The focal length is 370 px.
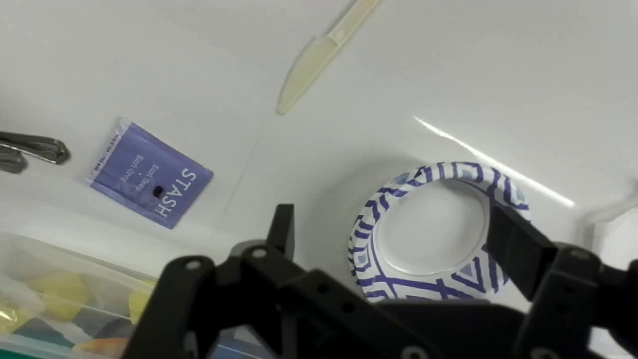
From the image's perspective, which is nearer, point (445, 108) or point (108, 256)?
point (445, 108)

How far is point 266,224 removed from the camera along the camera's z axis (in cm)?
32.2

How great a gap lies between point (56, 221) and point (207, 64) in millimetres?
185

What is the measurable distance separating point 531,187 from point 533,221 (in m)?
0.036

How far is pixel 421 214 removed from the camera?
0.326m

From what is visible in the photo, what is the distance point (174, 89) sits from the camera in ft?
0.892

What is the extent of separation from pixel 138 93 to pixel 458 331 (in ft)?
0.881

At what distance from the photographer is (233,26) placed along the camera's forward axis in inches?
10.16

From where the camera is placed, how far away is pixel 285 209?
14.9 centimetres

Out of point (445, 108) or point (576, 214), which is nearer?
point (445, 108)

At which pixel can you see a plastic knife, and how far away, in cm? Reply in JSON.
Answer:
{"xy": [311, 64], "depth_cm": 27.3}

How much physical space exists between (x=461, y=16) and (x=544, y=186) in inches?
6.66

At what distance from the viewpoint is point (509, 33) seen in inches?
10.80

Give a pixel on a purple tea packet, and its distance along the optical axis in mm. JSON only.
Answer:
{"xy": [152, 176], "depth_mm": 294}

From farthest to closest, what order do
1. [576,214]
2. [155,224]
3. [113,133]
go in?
[576,214], [155,224], [113,133]

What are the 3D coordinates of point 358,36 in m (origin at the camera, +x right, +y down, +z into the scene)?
(0.027, -0.106, 0.268)

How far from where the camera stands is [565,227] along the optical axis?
1.131 ft

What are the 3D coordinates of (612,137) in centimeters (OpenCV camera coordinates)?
(25.0, -3.7, 31.3)

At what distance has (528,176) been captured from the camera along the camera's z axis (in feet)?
1.059
